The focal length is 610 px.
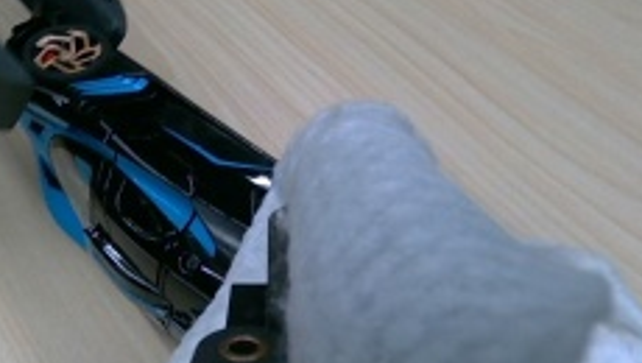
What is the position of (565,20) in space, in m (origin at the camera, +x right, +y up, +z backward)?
(0.125, 0.082, -0.325)

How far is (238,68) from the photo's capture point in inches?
10.11

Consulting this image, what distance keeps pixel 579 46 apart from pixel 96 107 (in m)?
0.25

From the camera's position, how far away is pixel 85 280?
17.9cm

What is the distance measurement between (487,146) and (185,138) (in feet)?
0.45

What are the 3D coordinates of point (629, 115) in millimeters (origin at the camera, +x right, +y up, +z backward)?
(136, 29, -280)

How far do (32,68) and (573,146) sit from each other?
0.21 meters

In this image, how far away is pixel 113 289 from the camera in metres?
0.18

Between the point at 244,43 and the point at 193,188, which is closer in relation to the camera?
the point at 193,188

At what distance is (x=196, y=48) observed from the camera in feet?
0.86

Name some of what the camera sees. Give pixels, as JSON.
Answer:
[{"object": "folded white wipe", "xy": [422, 291]}]

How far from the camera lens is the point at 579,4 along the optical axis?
340 mm

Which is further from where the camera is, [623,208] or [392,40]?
[392,40]

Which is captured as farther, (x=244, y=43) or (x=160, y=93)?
(x=244, y=43)

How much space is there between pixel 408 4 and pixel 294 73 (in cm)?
8.7

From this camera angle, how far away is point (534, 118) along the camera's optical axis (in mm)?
268

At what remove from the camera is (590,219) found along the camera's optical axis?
0.23 metres

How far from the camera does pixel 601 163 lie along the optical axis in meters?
0.26
